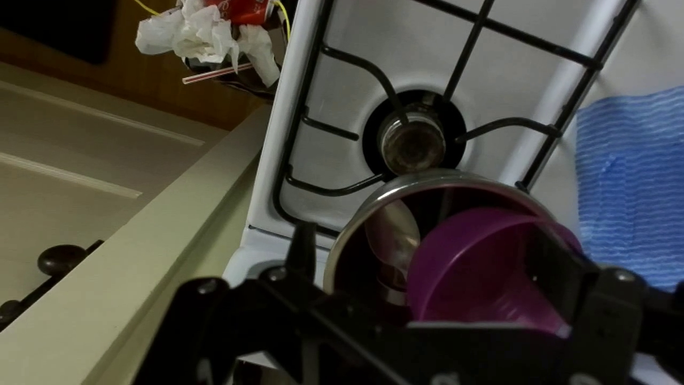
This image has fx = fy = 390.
So which is further, the surface at (17, 217) or the surface at (164, 66)?
The surface at (164, 66)

Which object, the surface at (340, 103) or the surface at (197, 97), has more distance to the camera?
The surface at (197, 97)

I'm checking: the surface at (480, 360) further than 14 centimetres from the camera? Answer yes or no.
No

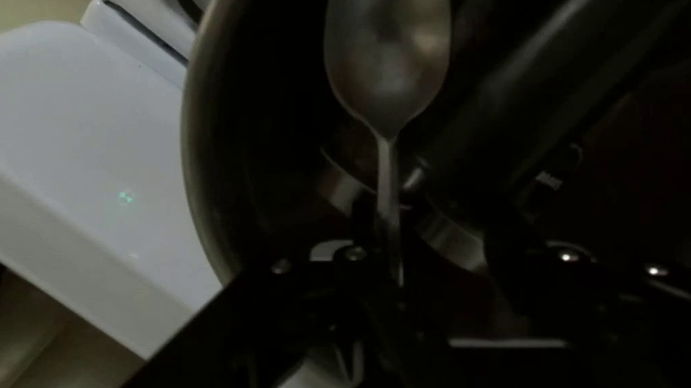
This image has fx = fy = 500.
So which is further, the surface at (79, 107) or the surface at (362, 111)?
The surface at (79, 107)

Which object, the surface at (389, 136) or the surface at (146, 72), has more distance to the camera?
The surface at (146, 72)

I'm checking: the surface at (114, 372) further than 60 centimetres from the camera? Answer yes or no.
No

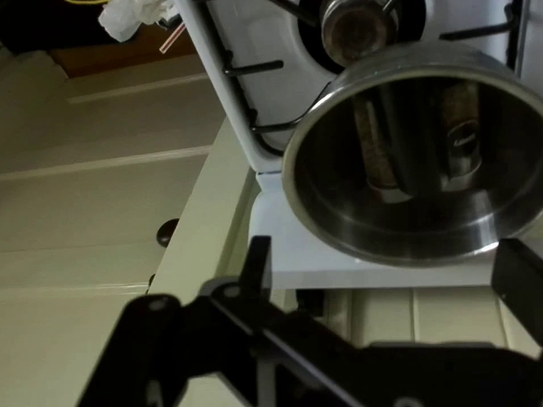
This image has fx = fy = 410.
So which is further, the surface at (525, 204) or the surface at (491, 268)?
The surface at (491, 268)

Which object, the surface at (97, 138) or the surface at (414, 229), has more distance to the camera?
The surface at (97, 138)

I'm checking: the surface at (501, 343) further than 20 centimetres from the camera? Answer yes or no.
Yes

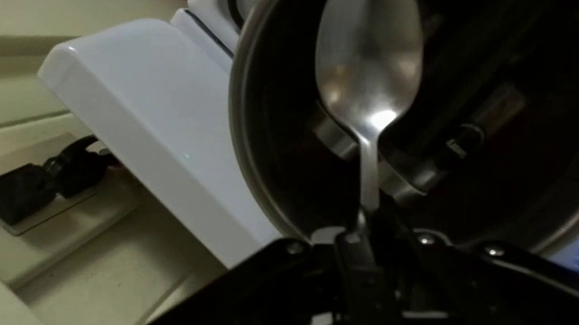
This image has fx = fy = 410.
So which is further, the surface at (172, 290) or the surface at (109, 300)?
The surface at (172, 290)

Which object, the surface at (100, 24) or the surface at (39, 219), has more distance to the camera?
The surface at (100, 24)

I'm checking: the surface at (252, 33) further than 14 centimetres from the camera? Answer yes or no.
Yes

